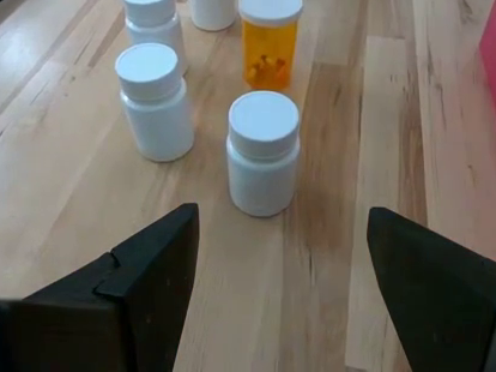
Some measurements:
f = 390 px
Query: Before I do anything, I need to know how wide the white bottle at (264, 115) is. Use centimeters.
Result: approximately 3.7 centimeters
